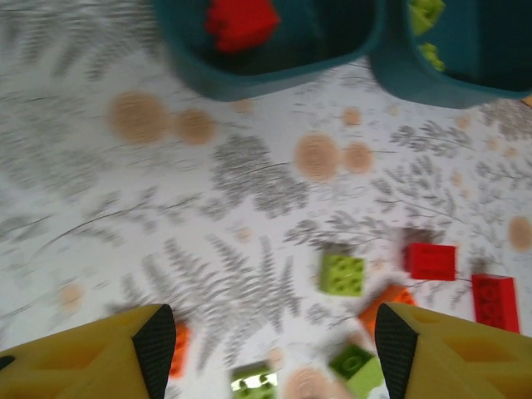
For someone standing across from the camera and looking straight back at it, is the green brick at pixel column 342, row 272 to the right or left of the red lego at pixel column 494, row 291?
A. right B. left
Answer: A
In a horizontally flipped copy of this photo, which side of the red lego at pixel column 494, row 291 would the green brick at pixel column 342, row 272 be on: left or right?
A. right B. left
Answer: A
